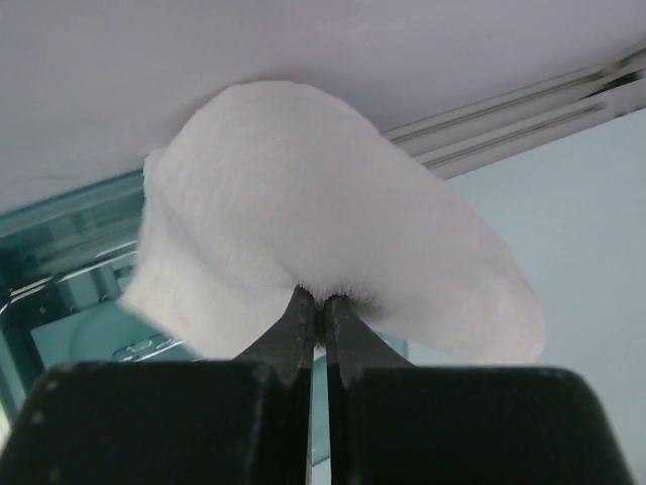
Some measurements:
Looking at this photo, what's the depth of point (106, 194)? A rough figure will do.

249mm.

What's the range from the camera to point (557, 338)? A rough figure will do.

418mm.

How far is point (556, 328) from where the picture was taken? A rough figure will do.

417mm.

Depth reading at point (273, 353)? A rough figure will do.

83mm.

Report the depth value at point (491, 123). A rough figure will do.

406mm.

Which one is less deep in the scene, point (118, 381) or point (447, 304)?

Point (118, 381).

